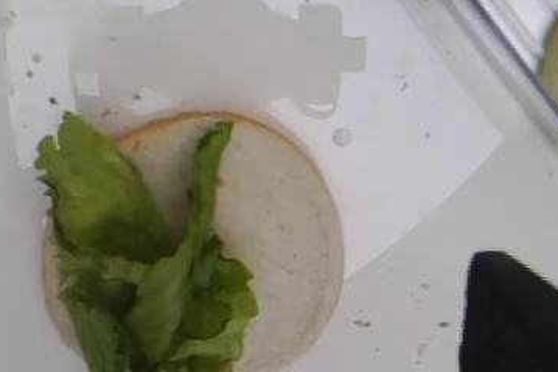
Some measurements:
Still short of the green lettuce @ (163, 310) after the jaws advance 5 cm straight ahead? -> yes
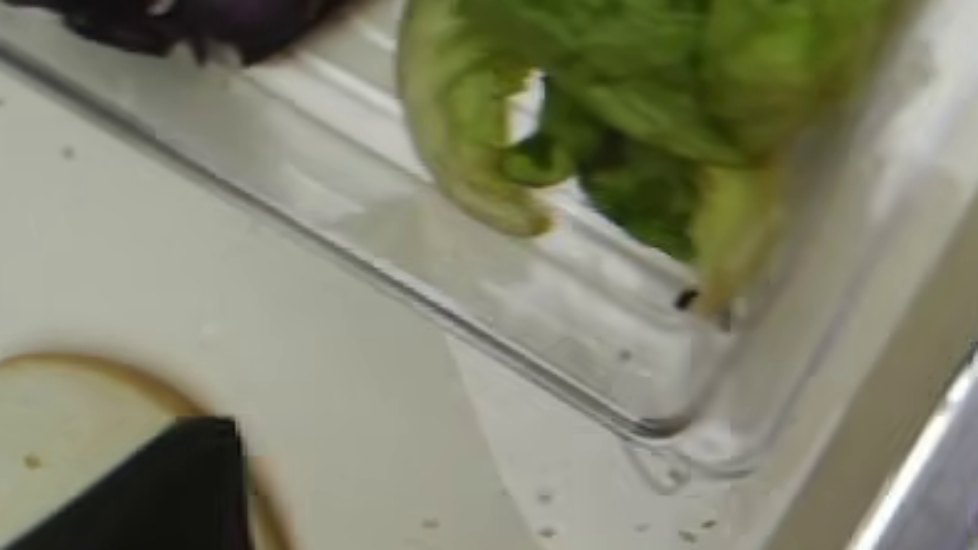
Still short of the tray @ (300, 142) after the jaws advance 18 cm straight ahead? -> no
